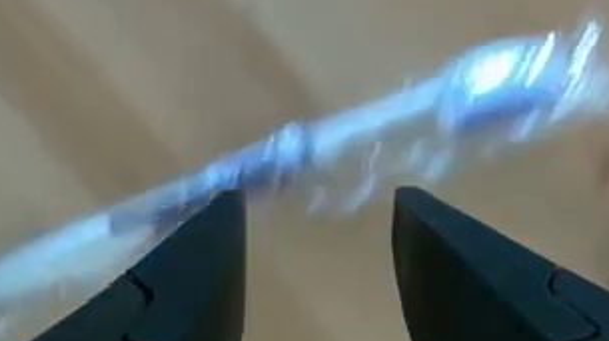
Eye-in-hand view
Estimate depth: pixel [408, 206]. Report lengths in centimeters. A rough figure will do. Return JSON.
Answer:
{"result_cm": 10}
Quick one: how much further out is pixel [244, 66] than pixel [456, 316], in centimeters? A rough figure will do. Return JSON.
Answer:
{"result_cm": 10}
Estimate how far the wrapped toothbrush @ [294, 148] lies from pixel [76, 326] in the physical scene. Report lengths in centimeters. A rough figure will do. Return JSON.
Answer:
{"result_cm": 13}
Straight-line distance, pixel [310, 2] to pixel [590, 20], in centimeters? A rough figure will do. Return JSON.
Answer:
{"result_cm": 7}
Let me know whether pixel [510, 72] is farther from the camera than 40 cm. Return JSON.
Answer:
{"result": false}
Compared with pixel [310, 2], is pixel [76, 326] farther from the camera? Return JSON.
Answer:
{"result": false}
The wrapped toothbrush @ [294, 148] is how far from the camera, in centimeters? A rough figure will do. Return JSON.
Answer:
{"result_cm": 19}
